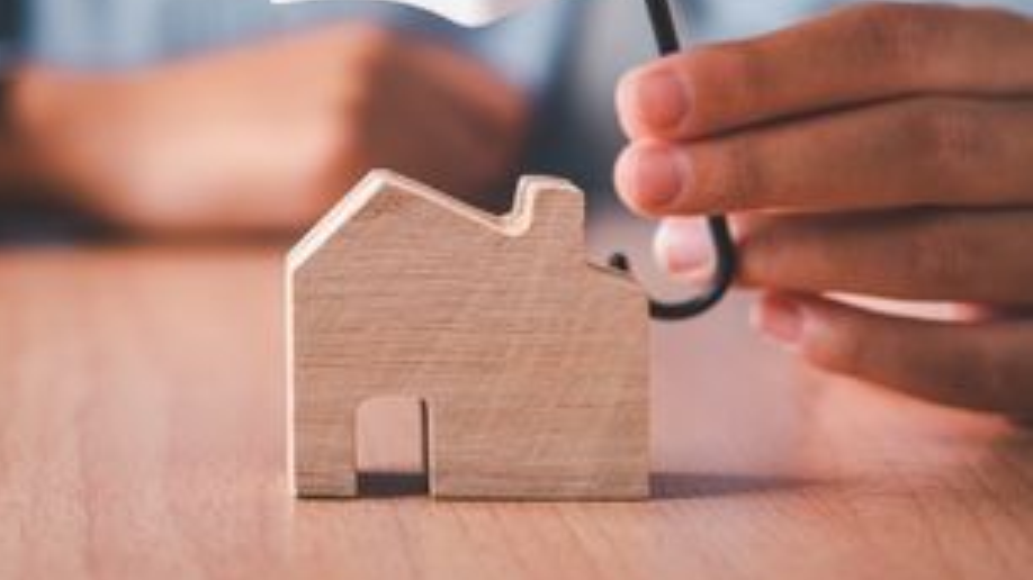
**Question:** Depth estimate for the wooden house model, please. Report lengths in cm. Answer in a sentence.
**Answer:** I'd estimate 53.9 cm.

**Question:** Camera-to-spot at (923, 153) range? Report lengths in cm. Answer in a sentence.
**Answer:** The spot at (923, 153) sits about 57.4 cm away.

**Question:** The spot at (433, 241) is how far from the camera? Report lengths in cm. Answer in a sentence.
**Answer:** That's 53.7 cm.

